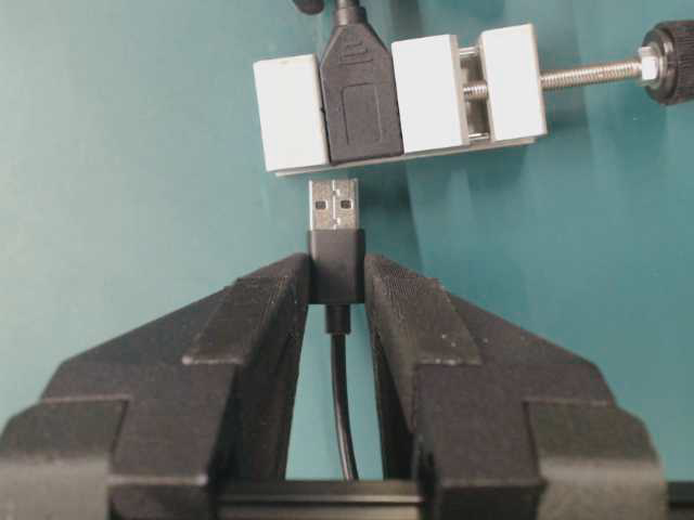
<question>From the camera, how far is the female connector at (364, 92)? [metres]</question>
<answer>Estimated at 0.148 meters.</answer>
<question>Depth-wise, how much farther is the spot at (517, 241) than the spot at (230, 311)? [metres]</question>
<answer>0.063 meters, approximately.</answer>
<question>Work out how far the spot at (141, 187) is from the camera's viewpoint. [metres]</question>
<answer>0.174 meters or so.</answer>
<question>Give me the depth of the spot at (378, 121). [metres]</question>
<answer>0.149 meters, roughly.</answer>
